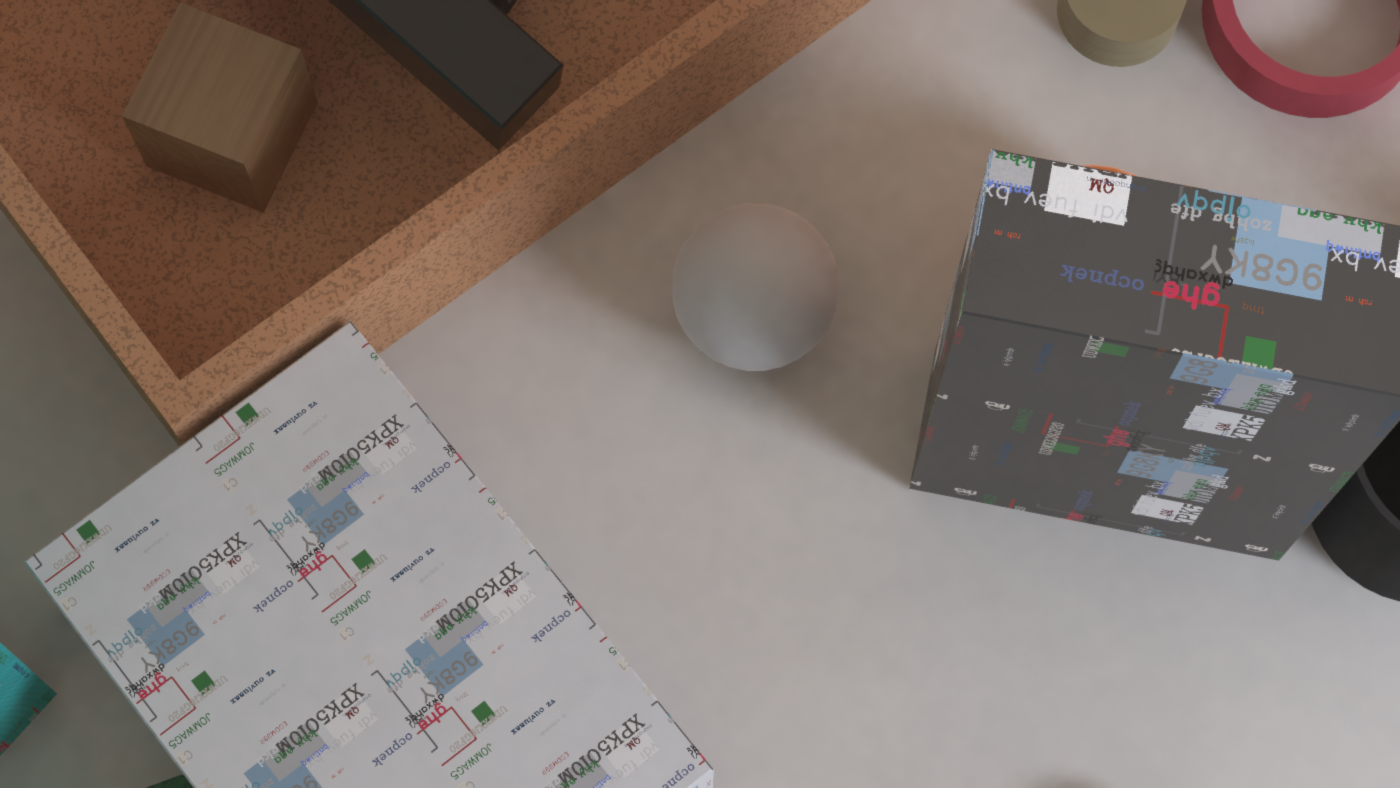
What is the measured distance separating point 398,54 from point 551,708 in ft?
0.90

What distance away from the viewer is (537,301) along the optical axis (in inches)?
44.54

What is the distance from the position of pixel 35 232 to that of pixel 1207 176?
1.561 feet

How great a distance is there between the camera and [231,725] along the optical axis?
1.01 meters

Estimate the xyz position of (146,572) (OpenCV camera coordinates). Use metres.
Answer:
(-0.206, 0.066, 1.028)

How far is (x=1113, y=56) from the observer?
115.5 cm

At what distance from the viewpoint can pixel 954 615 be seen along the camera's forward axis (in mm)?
1093

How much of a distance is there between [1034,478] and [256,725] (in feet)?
1.01

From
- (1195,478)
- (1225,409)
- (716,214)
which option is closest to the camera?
(1225,409)

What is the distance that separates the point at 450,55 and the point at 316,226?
103 mm

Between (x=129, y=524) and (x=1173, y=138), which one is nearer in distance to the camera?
(x=129, y=524)

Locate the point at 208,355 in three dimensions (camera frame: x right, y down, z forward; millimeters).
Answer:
(-199, -16, 1120)

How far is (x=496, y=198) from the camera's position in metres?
1.07

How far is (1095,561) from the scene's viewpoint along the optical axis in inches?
43.31

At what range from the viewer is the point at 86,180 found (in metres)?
1.14

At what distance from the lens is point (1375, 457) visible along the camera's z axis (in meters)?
1.11

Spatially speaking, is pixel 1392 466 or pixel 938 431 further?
pixel 1392 466
